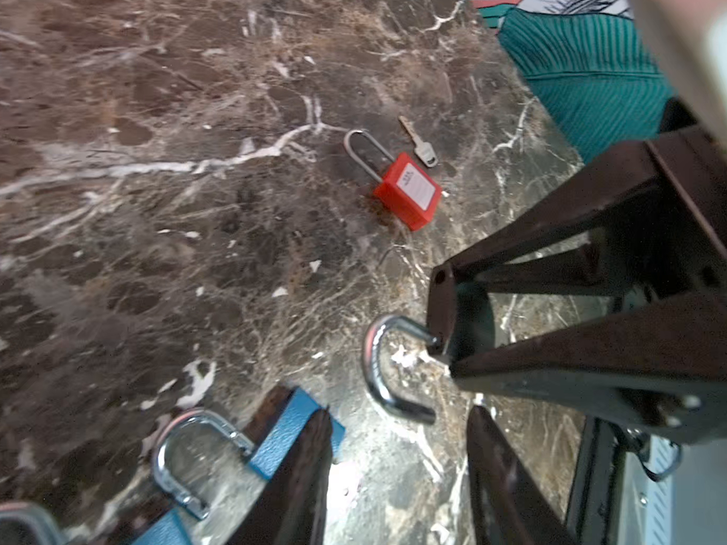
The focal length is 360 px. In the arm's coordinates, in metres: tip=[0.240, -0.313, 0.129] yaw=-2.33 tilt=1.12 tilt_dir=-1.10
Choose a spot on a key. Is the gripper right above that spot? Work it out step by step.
Key: pixel (417, 142)
Spot straight below the gripper: (271, 440)
Error right in the image ≈ 0.097 m
Error up in the image ≈ 0.225 m
Image right, in the arm's axes = (cos(yaw), sin(yaw)) = (cos(-2.33), sin(-2.33)) = (-0.688, -0.725)
Image up, in the arm's axes = (-sin(yaw), cos(yaw)) = (0.725, -0.688)
Move = error right × image right + error up × image up = 0.097 × (-0.688, -0.725) + 0.225 × (0.725, -0.688) = (0.096, -0.225) m
New position = tip + move = (0.240, -0.313) + (0.096, -0.225) = (0.336, -0.538) m
Length of the move = √(0.096² + (-0.225)²) = 0.245 m
Lined up (within 0.02 m)? 0.245 ≥ 0.02, so no
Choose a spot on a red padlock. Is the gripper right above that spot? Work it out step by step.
Red padlock: pixel (407, 192)
Spot straight below the gripper: (271, 440)
Error right in the image ≈ 0.072 m
Error up in the image ≈ 0.152 m
Image right, in the arm's axes = (cos(yaw), sin(yaw)) = (cos(-2.33), sin(-2.33)) = (-0.688, -0.725)
Image up, in the arm's axes = (-sin(yaw), cos(yaw)) = (0.725, -0.688)
Move = error right × image right + error up × image up = 0.072 × (-0.688, -0.725) + 0.152 × (0.725, -0.688) = (0.061, -0.157) m
New position = tip + move = (0.240, -0.313) + (0.061, -0.157) = (0.301, -0.470) m
Length of the move = √(0.061² + (-0.157)²) = 0.168 m
Lined up (within 0.02 m)? 0.168 ≥ 0.02, so no
